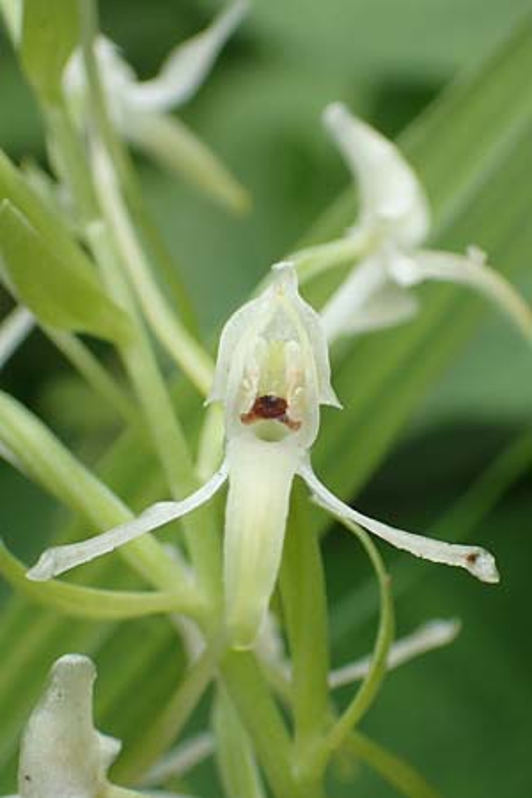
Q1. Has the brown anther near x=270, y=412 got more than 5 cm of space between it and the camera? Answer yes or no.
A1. Yes

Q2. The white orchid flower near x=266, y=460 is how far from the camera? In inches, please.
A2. 4.9

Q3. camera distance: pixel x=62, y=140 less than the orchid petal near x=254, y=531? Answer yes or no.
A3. No

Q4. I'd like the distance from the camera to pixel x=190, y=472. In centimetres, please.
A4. 13.5

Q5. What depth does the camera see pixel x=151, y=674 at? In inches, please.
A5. 6.4

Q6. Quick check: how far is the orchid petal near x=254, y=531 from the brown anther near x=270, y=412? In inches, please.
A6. 0.2

